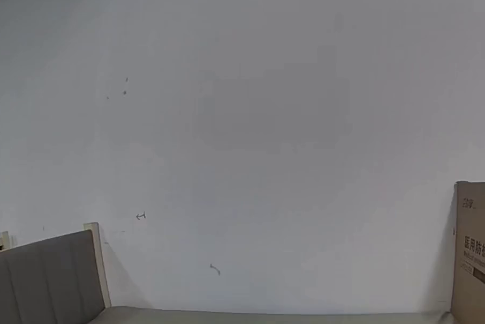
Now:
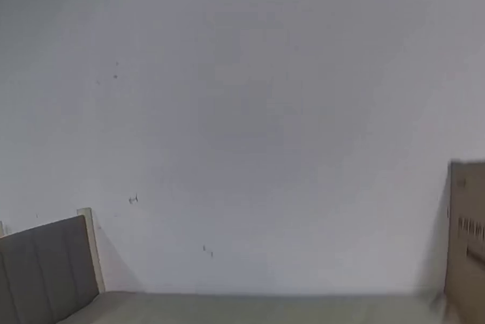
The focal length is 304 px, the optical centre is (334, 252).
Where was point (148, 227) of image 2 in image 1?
[155, 244]
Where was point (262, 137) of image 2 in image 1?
[270, 157]
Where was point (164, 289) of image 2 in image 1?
[170, 306]
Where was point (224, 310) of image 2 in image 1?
out of view
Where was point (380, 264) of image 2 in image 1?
[387, 284]
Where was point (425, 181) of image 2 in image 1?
[431, 201]
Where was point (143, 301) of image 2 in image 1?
[149, 317]
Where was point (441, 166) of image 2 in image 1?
[447, 186]
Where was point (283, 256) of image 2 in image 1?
[290, 275]
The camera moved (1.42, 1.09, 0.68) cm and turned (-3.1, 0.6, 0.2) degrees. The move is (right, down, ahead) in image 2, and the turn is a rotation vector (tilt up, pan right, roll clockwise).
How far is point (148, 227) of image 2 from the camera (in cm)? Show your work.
Match in image 1: (155, 244)
Lens distortion: too large to triangulate
Estimated depth ≈ 110.2 cm
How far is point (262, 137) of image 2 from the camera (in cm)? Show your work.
Match in image 1: (270, 157)
Lens distortion: too large to triangulate
Estimated depth ≈ 102.2 cm
